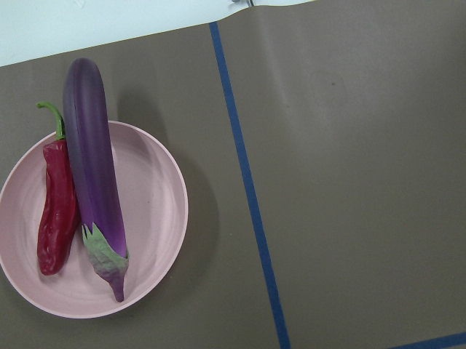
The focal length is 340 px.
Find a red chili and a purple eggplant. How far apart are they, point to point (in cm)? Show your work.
Red chili: pixel (60, 219), depth ≈ 33.4 cm
Purple eggplant: pixel (84, 107), depth ≈ 32.7 cm
Offset in the image plane ≈ 11.3 cm
Depth offset = 33.4 - 32.7 = 0.7 cm
Total distance = √(offset in the image plane² + depth offset²) = √(11.3² + 0.7²) = 11.3 cm
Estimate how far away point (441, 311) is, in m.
0.325
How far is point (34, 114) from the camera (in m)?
0.409
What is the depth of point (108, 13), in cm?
55.8
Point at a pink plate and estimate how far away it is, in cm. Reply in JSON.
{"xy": [149, 178], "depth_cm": 37.1}
